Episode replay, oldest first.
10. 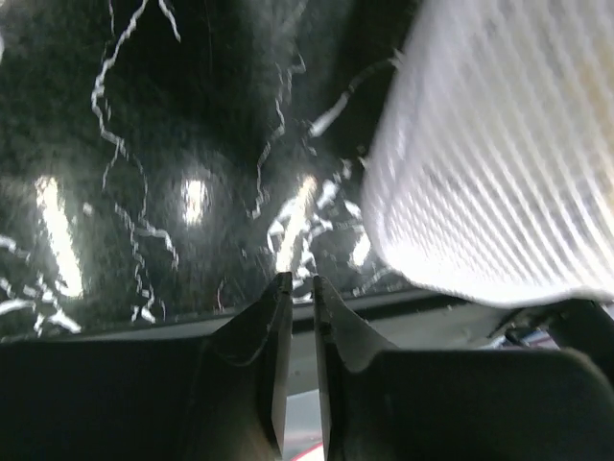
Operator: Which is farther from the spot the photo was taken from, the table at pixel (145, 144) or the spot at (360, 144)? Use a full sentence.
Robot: Comparing the table at pixel (145, 144) with the spot at (360, 144), the object at greater depth is the spot at (360, 144).
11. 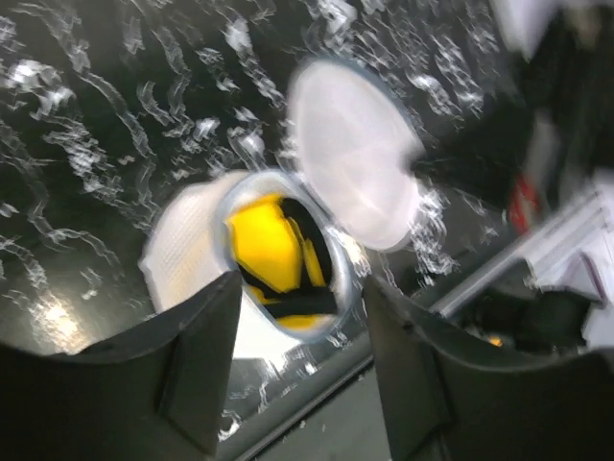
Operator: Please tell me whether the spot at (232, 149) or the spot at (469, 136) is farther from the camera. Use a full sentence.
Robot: Of the spot at (232, 149) and the spot at (469, 136), the one sitting further away is the spot at (232, 149).
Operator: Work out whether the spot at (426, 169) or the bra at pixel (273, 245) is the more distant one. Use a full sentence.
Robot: In terms of distance to the camera, between the spot at (426, 169) and the bra at pixel (273, 245) the larger belongs to the bra at pixel (273, 245).
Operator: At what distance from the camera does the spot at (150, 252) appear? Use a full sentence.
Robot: Measured from the camera, the spot at (150, 252) is 13.8 inches away.
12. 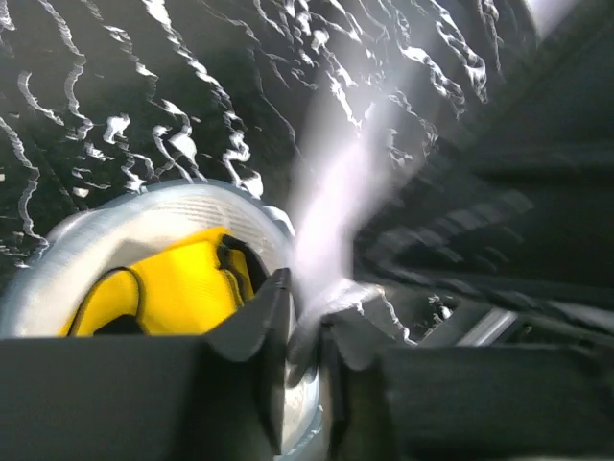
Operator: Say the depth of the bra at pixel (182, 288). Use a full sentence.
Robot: The distance from the camera to the bra at pixel (182, 288) comes out to 9.1 inches.
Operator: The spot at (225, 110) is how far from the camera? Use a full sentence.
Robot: The photo places the spot at (225, 110) at a depth of 11.8 inches.
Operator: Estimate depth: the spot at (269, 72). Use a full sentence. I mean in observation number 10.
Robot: Seen from the camera, the spot at (269, 72) lies at a depth of 4.6 inches.
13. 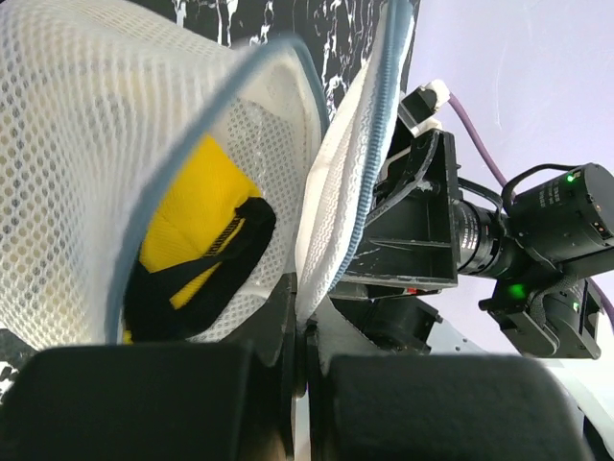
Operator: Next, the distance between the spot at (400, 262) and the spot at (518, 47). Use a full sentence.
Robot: The segment joining the spot at (400, 262) and the spot at (518, 47) has a length of 22.1 inches.
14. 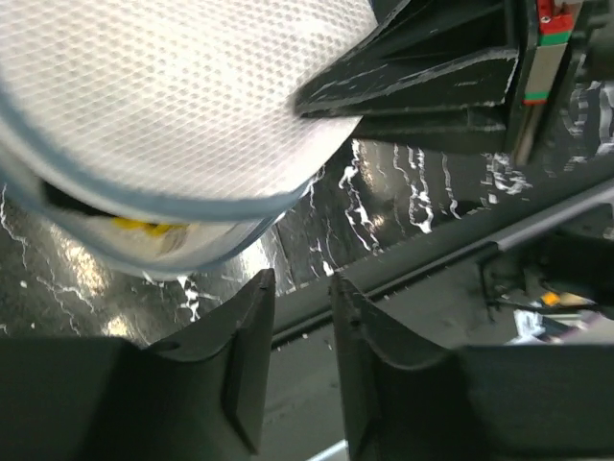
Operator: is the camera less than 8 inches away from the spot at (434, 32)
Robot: yes
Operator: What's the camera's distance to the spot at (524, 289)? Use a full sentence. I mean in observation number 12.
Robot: The distance from the camera to the spot at (524, 289) comes out to 2.5 inches.
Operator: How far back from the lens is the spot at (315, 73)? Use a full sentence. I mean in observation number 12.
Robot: The z-distance from the camera to the spot at (315, 73) is 13.0 inches.
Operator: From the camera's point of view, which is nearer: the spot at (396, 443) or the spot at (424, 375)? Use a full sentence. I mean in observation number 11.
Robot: Out of the spot at (396, 443) and the spot at (424, 375), closest to the camera is the spot at (424, 375).
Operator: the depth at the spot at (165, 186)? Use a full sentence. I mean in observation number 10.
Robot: The distance between the lens and the spot at (165, 186) is 5.3 inches.
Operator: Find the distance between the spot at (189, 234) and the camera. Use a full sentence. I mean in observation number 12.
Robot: The distance between the lens and the spot at (189, 234) is 9.7 inches.
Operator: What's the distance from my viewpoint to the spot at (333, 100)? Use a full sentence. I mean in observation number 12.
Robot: The distance between the lens and the spot at (333, 100) is 13.2 inches.
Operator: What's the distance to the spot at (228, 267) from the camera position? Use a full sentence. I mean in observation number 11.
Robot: From the lens, the spot at (228, 267) is about 12.6 inches away.
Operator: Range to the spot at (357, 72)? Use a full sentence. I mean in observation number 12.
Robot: The z-distance from the camera to the spot at (357, 72) is 13.6 inches.
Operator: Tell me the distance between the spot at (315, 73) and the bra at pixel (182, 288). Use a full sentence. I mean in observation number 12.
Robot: The spot at (315, 73) and the bra at pixel (182, 288) are 8.6 inches apart.
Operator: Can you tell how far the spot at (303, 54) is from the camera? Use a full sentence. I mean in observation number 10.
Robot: In camera coordinates, the spot at (303, 54) has a depth of 4.5 inches.
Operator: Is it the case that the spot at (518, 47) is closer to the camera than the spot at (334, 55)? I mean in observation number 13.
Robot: no
